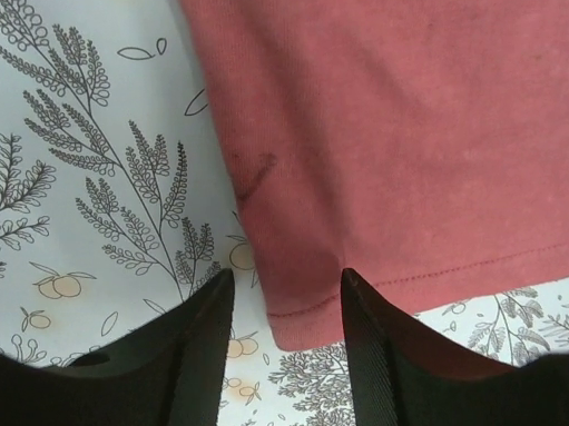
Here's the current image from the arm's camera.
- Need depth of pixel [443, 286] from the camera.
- 0.165 m
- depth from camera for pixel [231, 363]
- 0.179 m
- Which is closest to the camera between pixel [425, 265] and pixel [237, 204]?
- pixel [237, 204]
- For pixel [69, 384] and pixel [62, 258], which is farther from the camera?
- pixel [62, 258]
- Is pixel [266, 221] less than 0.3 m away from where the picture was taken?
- yes
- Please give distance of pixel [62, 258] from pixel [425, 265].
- 0.123 m
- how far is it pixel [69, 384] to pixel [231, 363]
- 0.143 m
